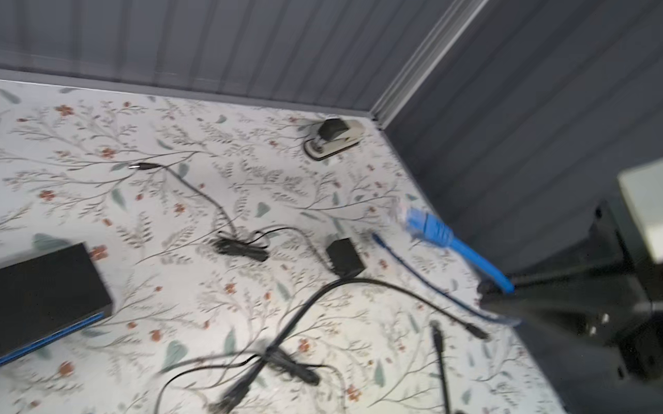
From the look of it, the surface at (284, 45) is 0.611 m from the camera.
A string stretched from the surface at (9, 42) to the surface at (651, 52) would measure 0.859 m.
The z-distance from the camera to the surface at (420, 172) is 0.851 m.
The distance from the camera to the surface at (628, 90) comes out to 0.609 m.
